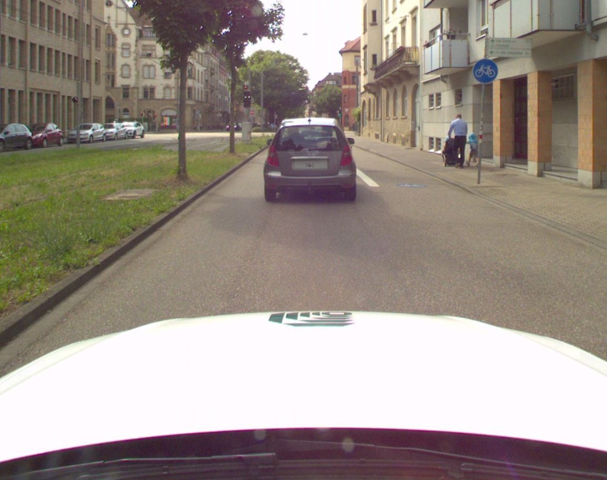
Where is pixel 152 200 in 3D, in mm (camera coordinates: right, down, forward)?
(-2684, -714, 9175)

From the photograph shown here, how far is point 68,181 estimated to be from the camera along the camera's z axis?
1245 centimetres

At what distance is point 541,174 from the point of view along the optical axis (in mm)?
13636

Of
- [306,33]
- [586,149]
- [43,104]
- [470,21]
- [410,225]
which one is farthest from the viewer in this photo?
[306,33]

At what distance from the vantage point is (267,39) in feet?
64.7

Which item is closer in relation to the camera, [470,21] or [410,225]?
[410,225]

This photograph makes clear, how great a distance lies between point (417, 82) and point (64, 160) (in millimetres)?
17996

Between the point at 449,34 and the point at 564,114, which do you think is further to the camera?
the point at 449,34

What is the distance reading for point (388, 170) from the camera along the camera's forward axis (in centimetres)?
1603

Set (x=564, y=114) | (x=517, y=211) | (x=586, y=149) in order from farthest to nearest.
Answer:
(x=564, y=114)
(x=586, y=149)
(x=517, y=211)

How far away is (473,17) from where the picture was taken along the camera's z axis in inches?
685

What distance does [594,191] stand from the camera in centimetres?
1068

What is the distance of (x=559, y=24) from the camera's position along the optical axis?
10.6 metres

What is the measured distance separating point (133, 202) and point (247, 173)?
651 centimetres

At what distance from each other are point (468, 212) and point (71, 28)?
141ft

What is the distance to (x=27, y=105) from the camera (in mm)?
35197

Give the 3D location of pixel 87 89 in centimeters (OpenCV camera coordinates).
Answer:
(-1992, -1358, 4520)

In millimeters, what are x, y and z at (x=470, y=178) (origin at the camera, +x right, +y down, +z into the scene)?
(4441, -1628, 13521)

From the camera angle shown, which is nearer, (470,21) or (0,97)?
(470,21)

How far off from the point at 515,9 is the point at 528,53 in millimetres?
2249

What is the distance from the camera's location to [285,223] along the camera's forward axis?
25.7 ft

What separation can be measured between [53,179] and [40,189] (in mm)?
2030

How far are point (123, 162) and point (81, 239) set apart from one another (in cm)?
1327
